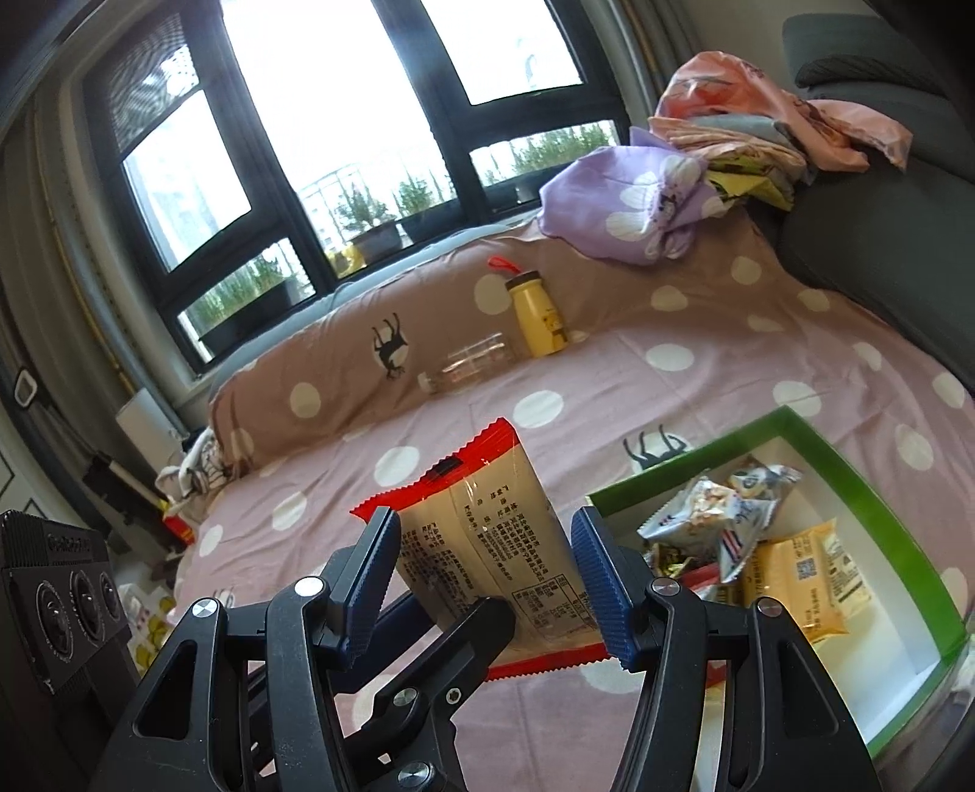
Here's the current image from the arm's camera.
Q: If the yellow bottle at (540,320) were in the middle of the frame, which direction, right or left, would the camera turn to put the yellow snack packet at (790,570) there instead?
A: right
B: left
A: A
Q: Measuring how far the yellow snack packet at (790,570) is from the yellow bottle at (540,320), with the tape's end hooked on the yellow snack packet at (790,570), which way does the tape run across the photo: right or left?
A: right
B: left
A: B
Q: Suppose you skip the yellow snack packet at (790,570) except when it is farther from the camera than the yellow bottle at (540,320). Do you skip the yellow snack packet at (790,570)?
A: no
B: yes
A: B
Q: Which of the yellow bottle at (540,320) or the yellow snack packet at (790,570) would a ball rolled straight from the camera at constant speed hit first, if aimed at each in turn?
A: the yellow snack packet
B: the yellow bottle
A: A
